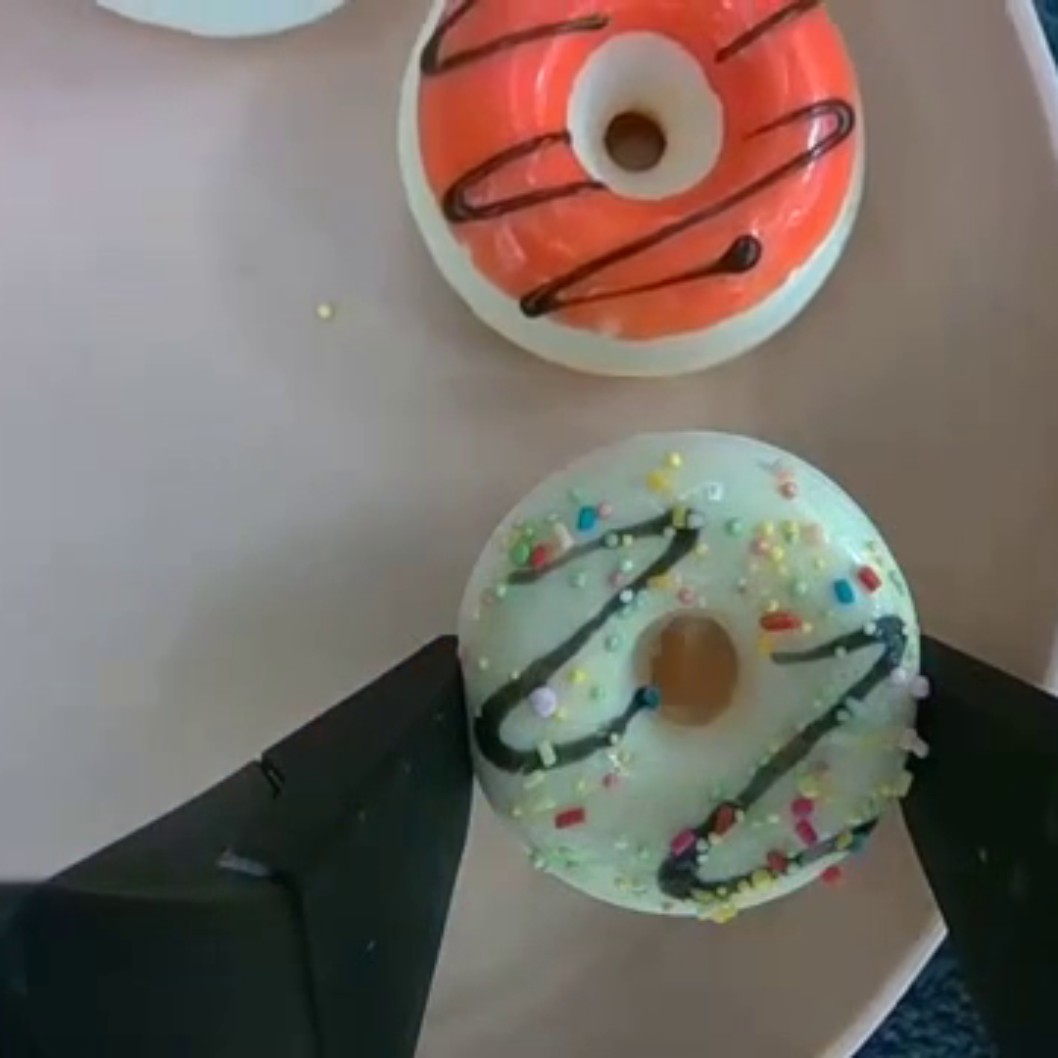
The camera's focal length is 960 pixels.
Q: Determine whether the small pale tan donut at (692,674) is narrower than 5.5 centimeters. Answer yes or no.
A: yes
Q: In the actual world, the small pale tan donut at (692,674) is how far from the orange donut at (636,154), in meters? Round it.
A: approximately 0.06 meters
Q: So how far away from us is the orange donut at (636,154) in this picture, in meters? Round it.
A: approximately 0.10 meters
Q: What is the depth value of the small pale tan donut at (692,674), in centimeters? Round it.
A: approximately 10 centimeters
